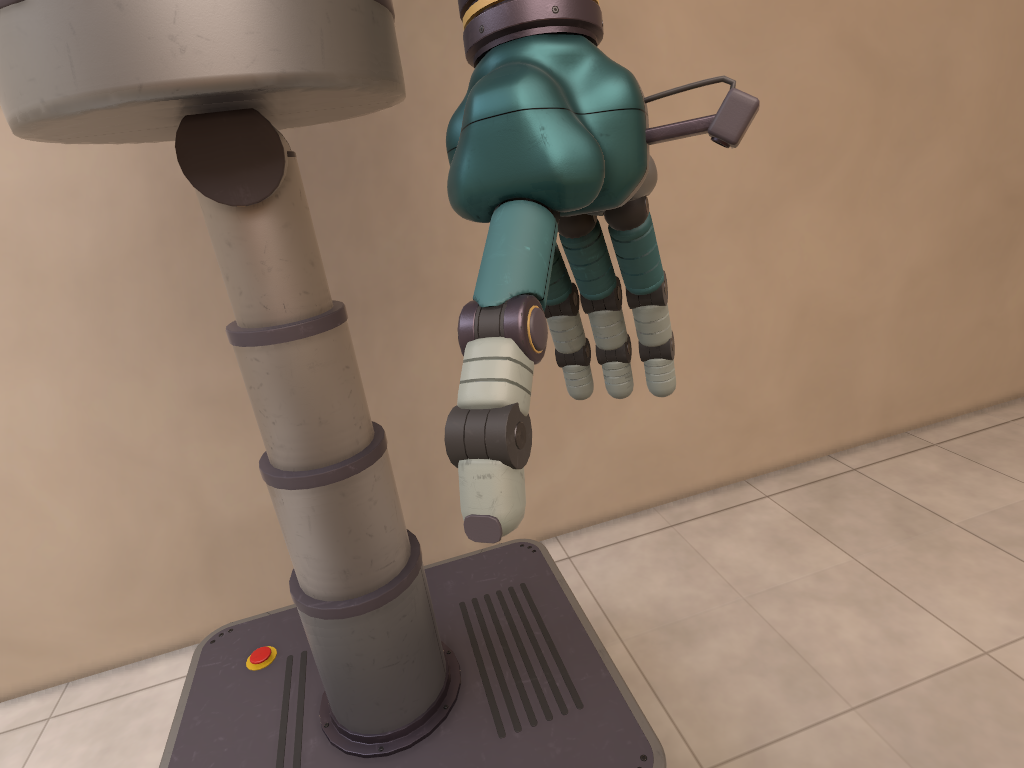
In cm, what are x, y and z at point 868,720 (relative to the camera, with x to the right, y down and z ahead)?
(61.3, 57.9, 99.0)

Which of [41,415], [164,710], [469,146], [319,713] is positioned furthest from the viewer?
[164,710]

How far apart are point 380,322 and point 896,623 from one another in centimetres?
124.1

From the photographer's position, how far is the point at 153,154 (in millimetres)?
1058

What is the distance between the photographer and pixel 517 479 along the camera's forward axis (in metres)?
0.262

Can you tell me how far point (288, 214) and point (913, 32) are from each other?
162.7 centimetres

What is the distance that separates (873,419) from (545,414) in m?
1.090

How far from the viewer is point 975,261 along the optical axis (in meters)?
1.703

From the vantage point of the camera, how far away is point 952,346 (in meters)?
1.785

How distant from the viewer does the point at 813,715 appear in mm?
1012

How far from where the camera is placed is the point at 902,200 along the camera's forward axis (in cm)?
156.0

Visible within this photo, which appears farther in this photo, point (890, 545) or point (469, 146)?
point (890, 545)

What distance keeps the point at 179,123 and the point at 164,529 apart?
3.399 ft

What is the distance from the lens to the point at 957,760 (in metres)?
0.911

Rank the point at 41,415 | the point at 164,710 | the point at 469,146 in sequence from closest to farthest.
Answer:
1. the point at 469,146
2. the point at 41,415
3. the point at 164,710

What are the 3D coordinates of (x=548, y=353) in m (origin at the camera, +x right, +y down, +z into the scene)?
(0.089, -0.075, 1.407)

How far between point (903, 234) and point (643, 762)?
1560 millimetres

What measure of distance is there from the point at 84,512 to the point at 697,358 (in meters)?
1.474

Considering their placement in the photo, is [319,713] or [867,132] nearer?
[319,713]

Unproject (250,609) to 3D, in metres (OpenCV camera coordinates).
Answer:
(-0.634, 0.547, 1.396)

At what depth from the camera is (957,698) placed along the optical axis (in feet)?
3.297

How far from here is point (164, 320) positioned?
3.767 feet

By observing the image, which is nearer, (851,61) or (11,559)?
(11,559)
